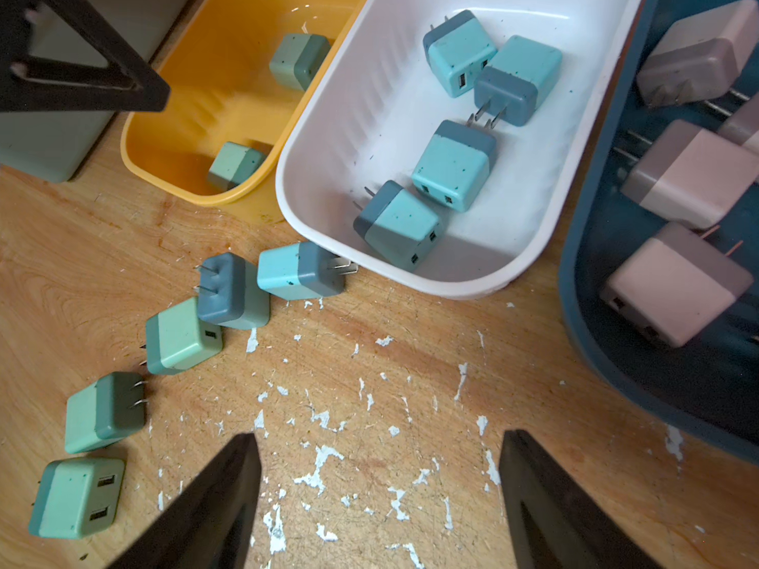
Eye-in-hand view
Query: Horizontally, is the blue tray located at (702, 386) on the left of the gripper? Write 1 for yes and 0 for no.
Result: 0
Query: Imagine the robot picked up the blue tray located at (702, 386) and placed it at the teal plug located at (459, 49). Would it have moved the object closer to the camera or farther from the camera?
Result: Farther
Query: The teal plug is fixed in place; which horizontal direction should the blue tray located at (702, 386) be shifted to reach it?
Result: Left
Query: Is the Euclidean distance from the gripper fingertips to the white tray located at (565, 0) at most 0.13 meters? Write 1 for yes and 0 for no.
Result: 0
Query: In this photo, which way must the blue tray located at (702, 386) travel vertically to reach the white tray located at (565, 0): up or down?
Result: Up
